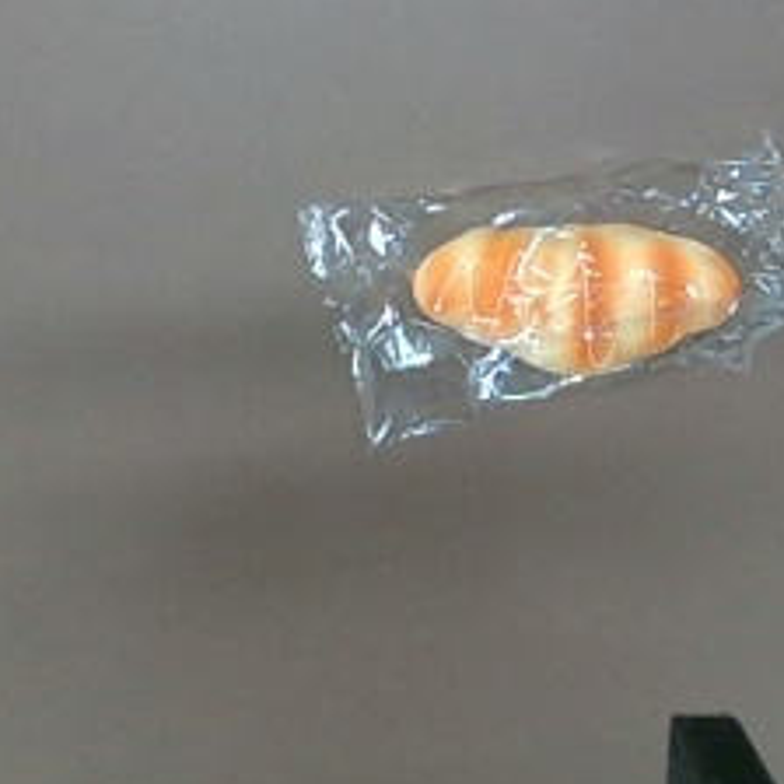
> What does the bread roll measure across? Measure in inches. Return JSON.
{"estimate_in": 2.5}
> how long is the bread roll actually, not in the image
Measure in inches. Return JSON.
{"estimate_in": 5.1}
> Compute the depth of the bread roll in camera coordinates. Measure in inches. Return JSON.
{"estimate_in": 21.2}
